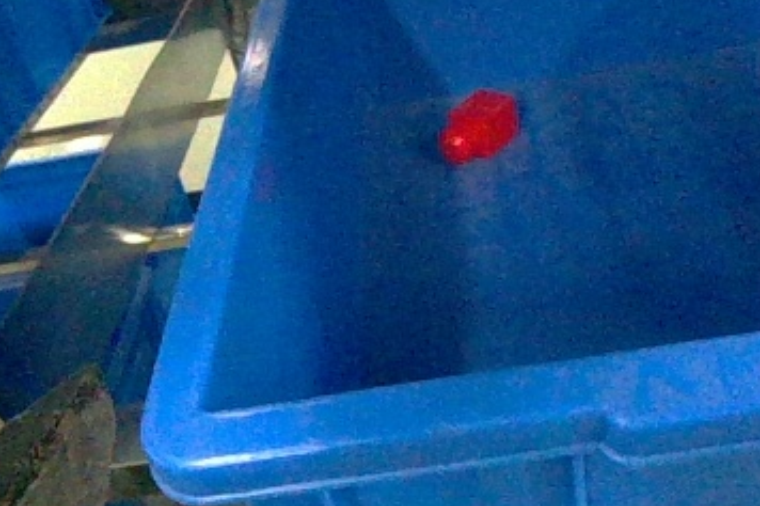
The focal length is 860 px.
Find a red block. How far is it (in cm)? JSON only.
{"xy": [481, 127], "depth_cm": 60.2}
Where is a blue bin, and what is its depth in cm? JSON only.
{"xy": [547, 406], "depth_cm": 19.9}
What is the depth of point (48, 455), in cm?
8.1
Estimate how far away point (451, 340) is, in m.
0.480
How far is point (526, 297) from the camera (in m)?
0.495
